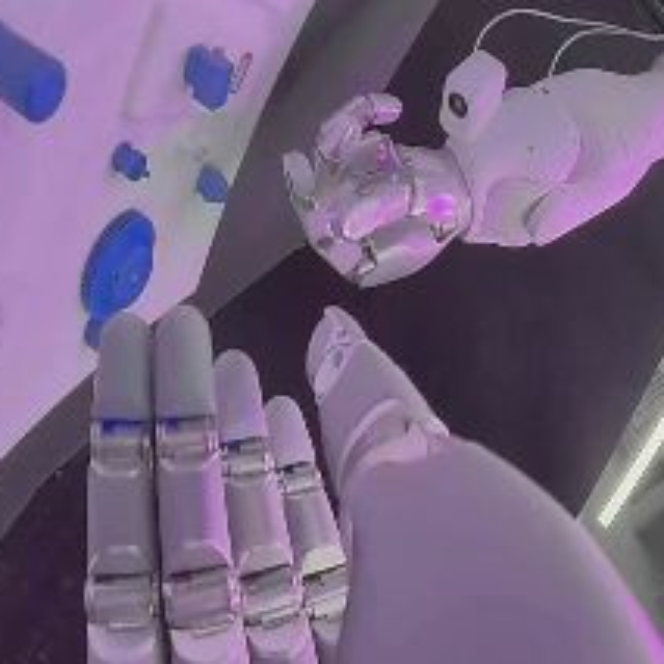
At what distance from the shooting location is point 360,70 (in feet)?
1.787

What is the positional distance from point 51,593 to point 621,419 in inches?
63.40

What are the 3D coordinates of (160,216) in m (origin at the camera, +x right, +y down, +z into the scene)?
(-0.128, -0.074, 0.312)

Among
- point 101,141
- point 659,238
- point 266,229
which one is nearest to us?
point 101,141

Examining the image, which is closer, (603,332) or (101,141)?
(101,141)

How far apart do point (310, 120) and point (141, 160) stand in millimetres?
304

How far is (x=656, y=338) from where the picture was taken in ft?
3.786

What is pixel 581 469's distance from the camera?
47.75 inches

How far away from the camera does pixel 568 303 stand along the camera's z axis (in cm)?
114.0

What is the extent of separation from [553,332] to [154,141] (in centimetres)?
117.6

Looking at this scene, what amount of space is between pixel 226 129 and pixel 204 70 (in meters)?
0.113

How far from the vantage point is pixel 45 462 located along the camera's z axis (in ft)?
0.972

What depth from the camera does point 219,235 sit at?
0.444 m

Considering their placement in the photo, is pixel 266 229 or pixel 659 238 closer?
pixel 266 229

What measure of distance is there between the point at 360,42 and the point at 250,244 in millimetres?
240

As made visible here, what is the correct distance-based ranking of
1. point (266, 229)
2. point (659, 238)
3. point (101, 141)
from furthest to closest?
point (659, 238) > point (266, 229) > point (101, 141)

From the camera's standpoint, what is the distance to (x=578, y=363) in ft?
3.809

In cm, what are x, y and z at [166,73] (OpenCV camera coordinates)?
(-9.1, -11.6, 21.8)

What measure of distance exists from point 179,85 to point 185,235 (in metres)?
0.147

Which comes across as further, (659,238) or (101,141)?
(659,238)

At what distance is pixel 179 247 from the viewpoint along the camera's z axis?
0.369 meters

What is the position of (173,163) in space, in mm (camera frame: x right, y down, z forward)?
(-111, -98, 290)

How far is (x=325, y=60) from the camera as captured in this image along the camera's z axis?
1.405ft
